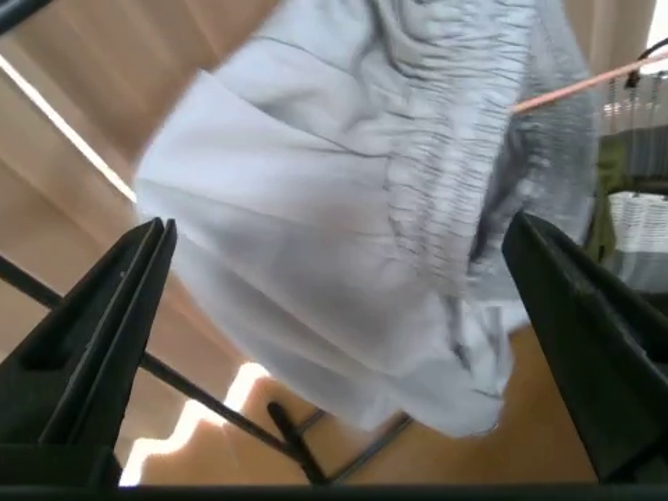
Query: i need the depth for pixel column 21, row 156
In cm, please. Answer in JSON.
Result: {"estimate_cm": 65.8}
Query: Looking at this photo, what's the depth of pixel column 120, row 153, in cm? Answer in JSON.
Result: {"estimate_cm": 72.8}
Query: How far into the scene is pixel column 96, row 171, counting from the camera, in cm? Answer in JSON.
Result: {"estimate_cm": 72.2}
